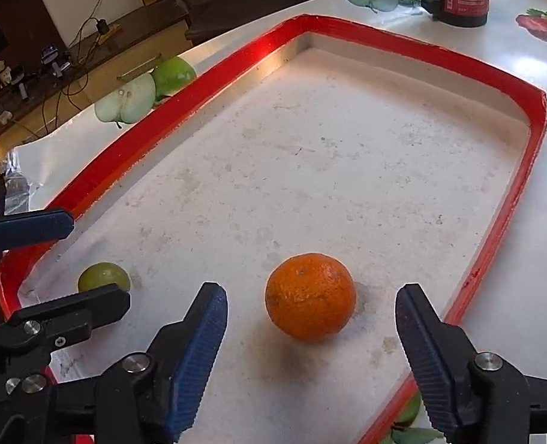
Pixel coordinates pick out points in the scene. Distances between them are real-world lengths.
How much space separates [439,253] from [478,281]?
0.04 m

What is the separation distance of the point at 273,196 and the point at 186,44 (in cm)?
165.7

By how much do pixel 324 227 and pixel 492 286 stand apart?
0.09m

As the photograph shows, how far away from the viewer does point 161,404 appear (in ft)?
0.23

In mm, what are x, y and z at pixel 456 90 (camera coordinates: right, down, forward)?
(123, -89, 217)

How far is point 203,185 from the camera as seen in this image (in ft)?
0.71

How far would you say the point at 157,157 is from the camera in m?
0.24

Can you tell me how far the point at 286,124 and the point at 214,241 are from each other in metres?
0.09

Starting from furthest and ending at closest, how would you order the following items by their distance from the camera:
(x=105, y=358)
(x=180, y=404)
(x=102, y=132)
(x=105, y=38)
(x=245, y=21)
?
1. (x=105, y=38)
2. (x=245, y=21)
3. (x=102, y=132)
4. (x=105, y=358)
5. (x=180, y=404)

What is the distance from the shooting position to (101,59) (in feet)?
4.72

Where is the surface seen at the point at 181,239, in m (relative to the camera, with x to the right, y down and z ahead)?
(-0.050, 0.010, 0.198)

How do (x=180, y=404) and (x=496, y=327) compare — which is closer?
(x=180, y=404)

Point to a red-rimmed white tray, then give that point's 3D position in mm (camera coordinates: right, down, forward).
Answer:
(534, 107), at (158, -68, 176)

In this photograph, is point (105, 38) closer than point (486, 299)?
No

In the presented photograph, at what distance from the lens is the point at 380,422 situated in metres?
0.11

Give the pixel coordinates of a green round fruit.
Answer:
[103, 278]

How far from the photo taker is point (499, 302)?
0.472 ft

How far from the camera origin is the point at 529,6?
0.28 meters

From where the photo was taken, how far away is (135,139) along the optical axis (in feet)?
0.72
